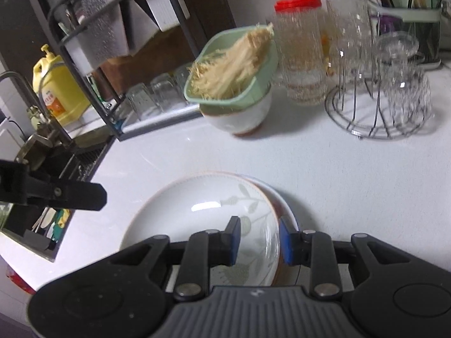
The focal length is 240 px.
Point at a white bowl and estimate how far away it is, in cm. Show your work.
Location: (239, 122)
Endpoints: (209, 122), (269, 108)
Size in pixels = √((269 - 209)² + (122 - 108)²) = 62 px
Real size ≈ 9.1 cm
Distance from the camera = focal length × real size / size in pixels = 240 × 9.1 / 62 = 35.2 cm
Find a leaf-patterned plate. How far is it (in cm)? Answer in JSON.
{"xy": [199, 203], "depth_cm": 27.6}
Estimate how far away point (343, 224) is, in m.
0.234
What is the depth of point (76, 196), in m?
0.111
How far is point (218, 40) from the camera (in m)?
0.356
